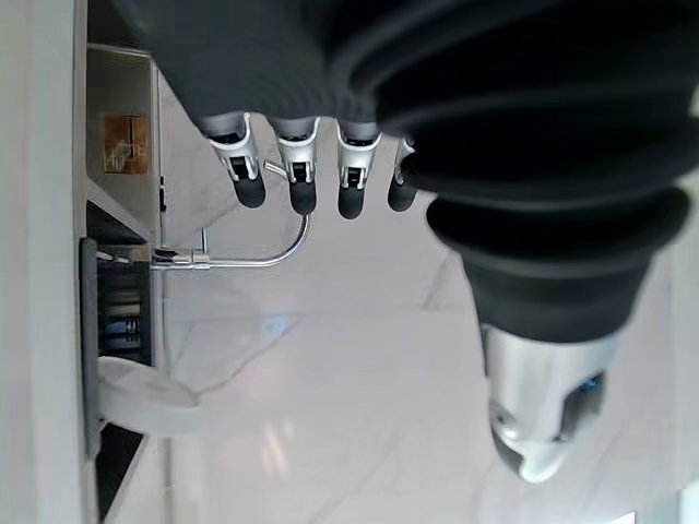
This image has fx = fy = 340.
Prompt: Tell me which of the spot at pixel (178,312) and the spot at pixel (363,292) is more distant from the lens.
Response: the spot at pixel (363,292)

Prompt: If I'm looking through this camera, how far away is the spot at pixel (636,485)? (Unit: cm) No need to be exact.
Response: 114 centimetres

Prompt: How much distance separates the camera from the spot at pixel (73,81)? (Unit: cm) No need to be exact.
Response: 23 centimetres

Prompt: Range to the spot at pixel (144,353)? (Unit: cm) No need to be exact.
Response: 56 centimetres

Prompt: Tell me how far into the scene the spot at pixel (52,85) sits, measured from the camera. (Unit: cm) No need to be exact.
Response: 22 centimetres

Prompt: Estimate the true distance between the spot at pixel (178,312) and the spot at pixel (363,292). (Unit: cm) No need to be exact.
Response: 42 centimetres

